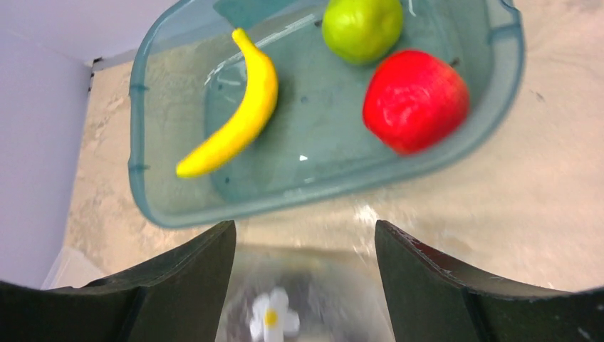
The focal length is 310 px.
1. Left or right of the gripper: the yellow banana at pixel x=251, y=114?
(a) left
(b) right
a
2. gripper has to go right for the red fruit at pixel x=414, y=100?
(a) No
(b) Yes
b
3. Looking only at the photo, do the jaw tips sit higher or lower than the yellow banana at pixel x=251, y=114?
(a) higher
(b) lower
b
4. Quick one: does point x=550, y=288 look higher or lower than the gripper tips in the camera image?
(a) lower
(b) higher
a
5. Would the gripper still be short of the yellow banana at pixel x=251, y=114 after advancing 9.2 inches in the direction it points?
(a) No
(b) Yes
a
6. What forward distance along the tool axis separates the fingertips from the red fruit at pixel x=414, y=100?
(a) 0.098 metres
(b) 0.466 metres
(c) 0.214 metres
a
